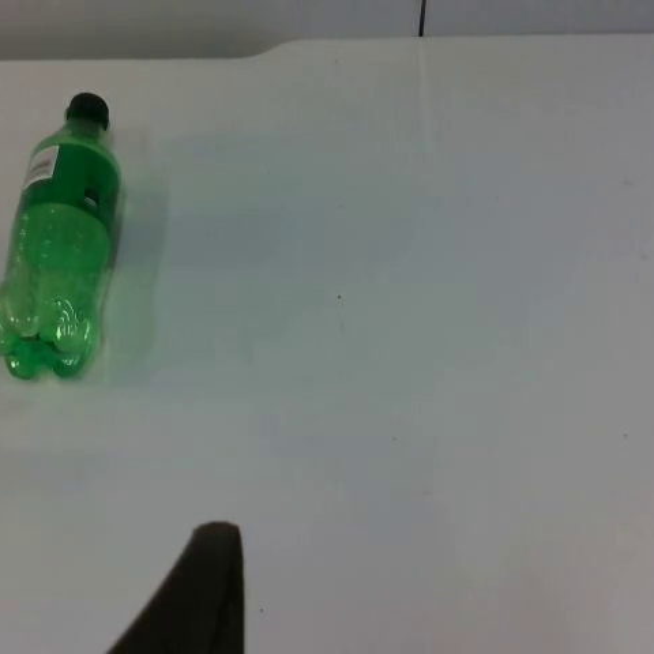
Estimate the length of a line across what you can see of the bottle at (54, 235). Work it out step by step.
Physical span ≈ 6.0 cm
Edges: (14, 224), (112, 252)
Span in pixels = √((112 - 14)² + (252 - 224)²) = 102 px
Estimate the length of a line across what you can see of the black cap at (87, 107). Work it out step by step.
Physical span ≈ 2.8 cm
Edges: (69, 103), (107, 113)
Span in pixels = √((107 - 69)² + (113 - 103)²) = 39 px
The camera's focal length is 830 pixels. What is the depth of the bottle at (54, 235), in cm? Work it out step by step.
Distance from the camera = focal length × physical span / span in pixels = 830 × 6.0 / 102 = 48.8 cm
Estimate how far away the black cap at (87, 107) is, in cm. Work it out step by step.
Distance from the camera = focal length × physical span / span in pixels = 830 × 2.8 / 39 = 59.6 cm
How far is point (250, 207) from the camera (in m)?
0.587
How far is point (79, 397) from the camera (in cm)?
48.5
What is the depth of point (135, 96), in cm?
68.1
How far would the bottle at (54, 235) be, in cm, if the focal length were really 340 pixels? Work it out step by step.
Distance from the camera = focal length × physical span / span in pixels = 340 × 6.0 / 102 = 20.0 cm
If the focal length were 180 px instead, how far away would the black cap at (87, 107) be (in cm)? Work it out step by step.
Distance from the camera = focal length × physical span / span in pixels = 180 × 2.8 / 39 = 12.9 cm
